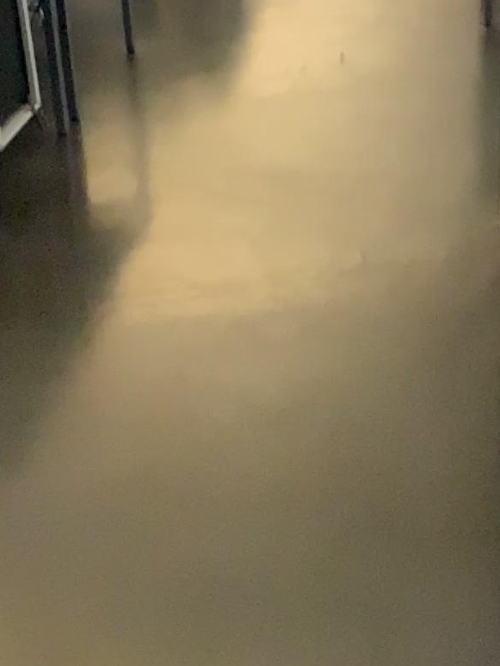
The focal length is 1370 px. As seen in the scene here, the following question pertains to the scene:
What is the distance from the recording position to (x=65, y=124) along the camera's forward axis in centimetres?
424

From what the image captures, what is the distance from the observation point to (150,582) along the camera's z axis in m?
2.36

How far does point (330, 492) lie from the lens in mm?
2555

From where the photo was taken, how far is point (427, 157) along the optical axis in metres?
4.00

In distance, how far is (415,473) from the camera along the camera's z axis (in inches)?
102

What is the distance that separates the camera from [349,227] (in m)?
3.59

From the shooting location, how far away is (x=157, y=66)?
4.95 m

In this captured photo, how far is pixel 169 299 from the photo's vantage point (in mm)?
3291

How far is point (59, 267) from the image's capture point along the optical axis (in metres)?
3.49
